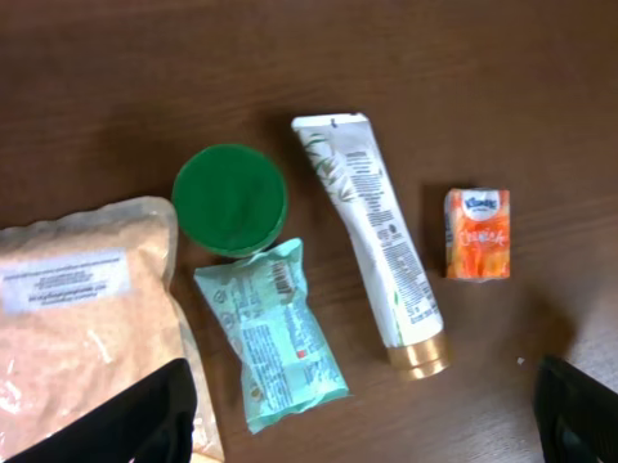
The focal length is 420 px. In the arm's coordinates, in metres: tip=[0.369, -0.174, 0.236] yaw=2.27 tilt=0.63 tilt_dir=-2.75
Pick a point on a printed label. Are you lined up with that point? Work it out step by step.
Printed label: pixel (80, 277)
Spot straight below the gripper: (300, 318)
Error right in the image ~ -0.147 m
Error up in the image ~ 0.027 m
Image right, in the arm's axes = (cos(yaw), sin(yaw)) = (cos(2.27), sin(2.27)) = (-0.644, 0.765)
Image up, in the arm's axes = (-sin(yaw), cos(yaw)) = (-0.765, -0.644)
Move = error right * image right + error up * image up = -0.147 * (-0.644, 0.765) + 0.027 * (-0.765, -0.644) = (0.074, -0.130) m
Target = tip + move = (0.369, -0.174) + (0.074, -0.130) = (0.443, -0.304) m
Length of the move = sqrt(0.074**2 + (-0.130)**2) = 0.150 m
Lined up (within 0.02 m)? 0.150 >= 0.02, so no
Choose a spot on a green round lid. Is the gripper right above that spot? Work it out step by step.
Green round lid: pixel (229, 197)
Spot straight below the gripper: (300, 318)
Error right in the image ~ -0.047 m
Error up in the image ~ 0.075 m
Image right, in the arm's axes = (cos(yaw), sin(yaw)) = (cos(2.27), sin(2.27)) = (-0.644, 0.765)
Image up, in the arm's axes = (-sin(yaw), cos(yaw)) = (-0.765, -0.644)
Move = error right * image right + error up * image up = -0.047 * (-0.644, 0.765) + 0.075 * (-0.765, -0.644) = (-0.027, -0.084) m
Target = tip + move = (0.369, -0.174) + (-0.027, -0.084) = (0.342, -0.258) m
Length of the move = sqrt((-0.027)**2 + (-0.084)**2) = 0.088 m
Lined up (within 0.02 m)? 0.088 >= 0.02, so no
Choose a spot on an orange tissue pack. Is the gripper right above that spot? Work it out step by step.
Orange tissue pack: pixel (478, 236)
Spot straight below the gripper: (300, 318)
Error right in the image ~ 0.145 m
Error up in the image ~ 0.066 m
Image right, in the arm's axes = (cos(yaw), sin(yaw)) = (cos(2.27), sin(2.27)) = (-0.644, 0.765)
Image up, in the arm's axes = (-sin(yaw), cos(yaw)) = (-0.765, -0.644)
Move = error right * image right + error up * image up = 0.145 * (-0.644, 0.765) + 0.066 * (-0.765, -0.644) = (-0.144, 0.068) m
Target = tip + move = (0.369, -0.174) + (-0.144, 0.068) = (0.225, -0.106) m
Length of the move = sqrt((-0.144)**2 + 0.068**2) = 0.159 m
Lined up (within 0.02 m)? 0.159 >= 0.02, so no
